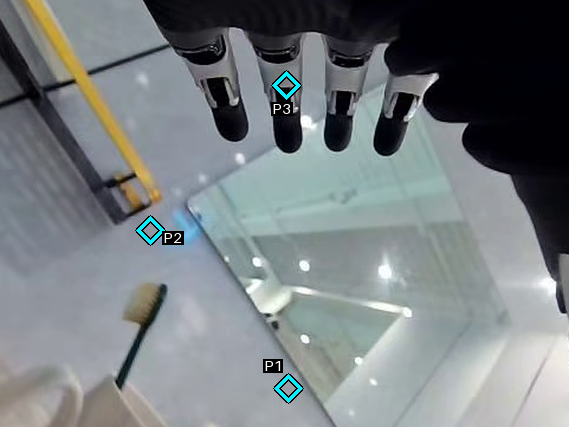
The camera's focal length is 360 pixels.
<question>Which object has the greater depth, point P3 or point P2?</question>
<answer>point P2</answer>
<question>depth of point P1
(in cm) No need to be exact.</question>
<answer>81</answer>
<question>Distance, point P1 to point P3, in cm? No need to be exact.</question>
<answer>80</answer>
